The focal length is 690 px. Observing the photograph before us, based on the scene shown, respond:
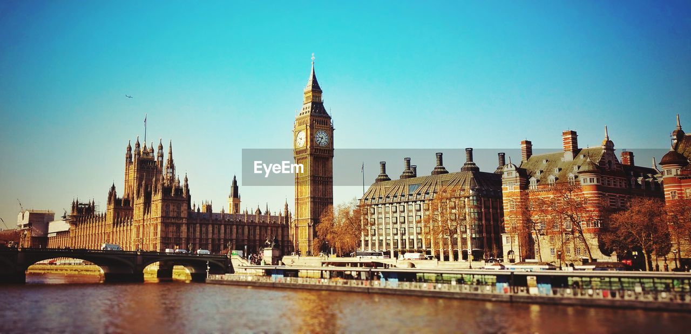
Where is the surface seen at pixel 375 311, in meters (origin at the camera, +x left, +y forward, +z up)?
(-2.62, 60.09, -12.60)

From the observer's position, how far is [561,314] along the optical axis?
53.8 metres

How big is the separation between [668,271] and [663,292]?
89.4 feet

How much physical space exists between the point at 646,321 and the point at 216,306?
38.8 m

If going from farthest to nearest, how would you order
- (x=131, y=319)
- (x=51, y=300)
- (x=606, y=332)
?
(x=51, y=300)
(x=131, y=319)
(x=606, y=332)

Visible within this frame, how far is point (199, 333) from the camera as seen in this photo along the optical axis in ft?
166

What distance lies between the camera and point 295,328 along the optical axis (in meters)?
52.2

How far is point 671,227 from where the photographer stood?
7856 centimetres

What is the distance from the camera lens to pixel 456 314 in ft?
184

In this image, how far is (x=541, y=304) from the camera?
198 feet

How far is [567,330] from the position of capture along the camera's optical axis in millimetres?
47125

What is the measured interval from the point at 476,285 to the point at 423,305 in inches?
286

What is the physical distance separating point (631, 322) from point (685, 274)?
12.5 meters

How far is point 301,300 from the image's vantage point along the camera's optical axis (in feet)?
233

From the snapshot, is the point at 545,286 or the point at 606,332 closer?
the point at 606,332

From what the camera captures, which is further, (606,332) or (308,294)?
(308,294)

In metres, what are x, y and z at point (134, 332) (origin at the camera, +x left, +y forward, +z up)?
(15.75, 51.12, -12.29)

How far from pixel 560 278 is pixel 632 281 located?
24.8 ft

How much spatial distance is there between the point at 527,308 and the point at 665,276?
12.3 m

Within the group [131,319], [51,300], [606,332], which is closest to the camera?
[606,332]

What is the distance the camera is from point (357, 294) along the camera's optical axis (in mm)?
75562

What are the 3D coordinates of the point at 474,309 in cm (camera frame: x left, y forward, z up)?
(-1102, 5872, -1217)

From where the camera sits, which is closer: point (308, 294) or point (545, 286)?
point (545, 286)
